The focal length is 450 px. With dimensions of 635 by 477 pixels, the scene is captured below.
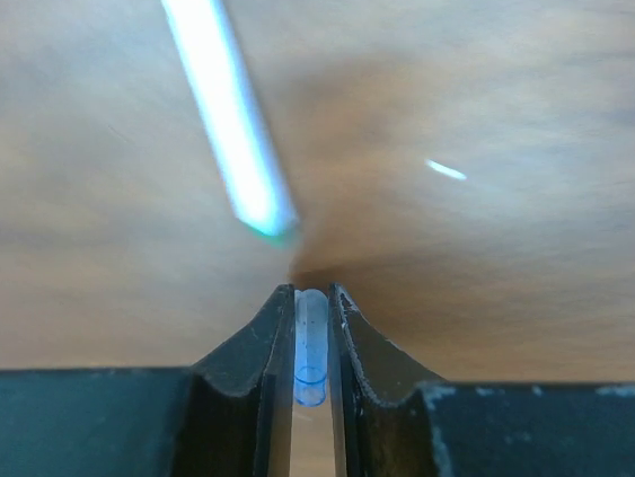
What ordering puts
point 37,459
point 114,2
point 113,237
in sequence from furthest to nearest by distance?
point 113,237, point 114,2, point 37,459

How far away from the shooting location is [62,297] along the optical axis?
16.7 centimetres

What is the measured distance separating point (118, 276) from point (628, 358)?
0.186 metres

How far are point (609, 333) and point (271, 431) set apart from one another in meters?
0.139

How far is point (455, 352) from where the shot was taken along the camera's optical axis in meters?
0.161

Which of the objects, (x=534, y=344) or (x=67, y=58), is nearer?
(x=67, y=58)

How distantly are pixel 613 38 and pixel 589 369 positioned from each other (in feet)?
0.363

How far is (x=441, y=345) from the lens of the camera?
16.1cm

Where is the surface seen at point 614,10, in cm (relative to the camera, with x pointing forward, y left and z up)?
(11.9, -8.0, 6.1)

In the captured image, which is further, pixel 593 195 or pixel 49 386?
pixel 593 195

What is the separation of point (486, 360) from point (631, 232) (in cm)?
6.4

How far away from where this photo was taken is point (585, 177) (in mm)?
135

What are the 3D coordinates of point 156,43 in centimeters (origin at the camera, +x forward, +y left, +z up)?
(13.1, 4.8, 5.8)

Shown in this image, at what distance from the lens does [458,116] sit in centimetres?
13.2

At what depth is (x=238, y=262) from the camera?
155 mm

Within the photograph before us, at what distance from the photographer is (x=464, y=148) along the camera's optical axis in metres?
0.135

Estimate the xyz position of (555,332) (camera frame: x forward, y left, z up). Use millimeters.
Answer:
(155, -84, -33)

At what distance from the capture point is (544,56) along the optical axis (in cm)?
12.4

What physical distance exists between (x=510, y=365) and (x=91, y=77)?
0.173m

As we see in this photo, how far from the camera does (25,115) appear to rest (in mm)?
143

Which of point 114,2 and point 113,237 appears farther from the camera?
point 113,237

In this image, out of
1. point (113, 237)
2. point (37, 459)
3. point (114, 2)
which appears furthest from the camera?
point (113, 237)

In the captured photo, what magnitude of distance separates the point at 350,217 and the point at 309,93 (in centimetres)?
4.1
